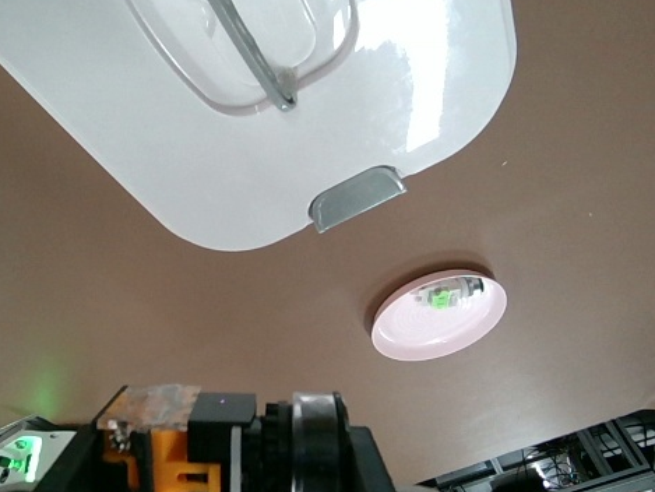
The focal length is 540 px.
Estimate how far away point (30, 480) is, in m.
0.789
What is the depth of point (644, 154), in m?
0.578
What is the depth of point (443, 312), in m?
0.717
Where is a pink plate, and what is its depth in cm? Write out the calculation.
Position in the image: (442, 312)
Endpoints: (373, 340), (502, 289)
Size in pixels = √((502 - 373)² + (340 - 289)²) = 139 px
Real size ≈ 17.8 cm
Depth = focal length · real size / size in pixels = 540 · 17.8 / 139 = 69.2 cm
